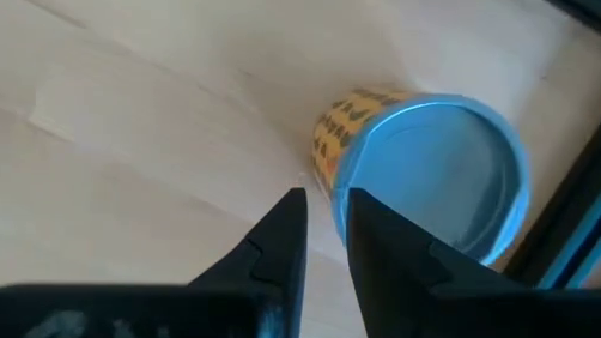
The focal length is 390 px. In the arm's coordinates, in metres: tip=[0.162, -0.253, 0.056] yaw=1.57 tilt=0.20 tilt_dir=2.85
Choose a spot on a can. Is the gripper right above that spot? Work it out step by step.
Can: pixel (422, 148)
Where the gripper would land: (299, 162)
Error right in the picture: about 0.038 m
Error up in the picture: about 0.013 m
Picture right, in the arm's axes = (cos(yaw), sin(yaw)) = (cos(1.57), sin(1.57)) = (0.001, 1.000)
Picture up, in the arm's axes = (-sin(yaw), cos(yaw)) = (-1.000, 0.001)
Move = error right * picture right + error up * picture up = 0.038 * (0.001, 1.000) + 0.013 * (-1.000, 0.001) = (-0.013, 0.038) m
Target = tip + move = (0.162, -0.253) + (-0.013, 0.038) = (0.149, -0.215) m
Distance to move = sqrt((-0.013)^2 + 0.038^2) = 0.040 m
Lined up (within 0.02 m)? 0.040 >= 0.02, so no
